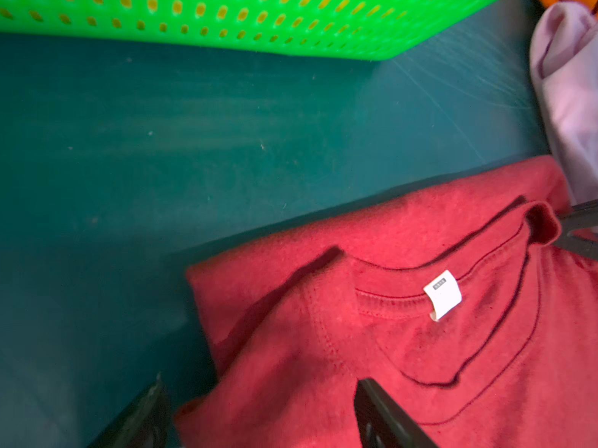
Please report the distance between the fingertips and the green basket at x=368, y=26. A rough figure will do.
Around 140 mm, I'd say.
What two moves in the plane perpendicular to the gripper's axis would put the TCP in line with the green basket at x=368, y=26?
You'd move 44 mm right and 111 mm up.
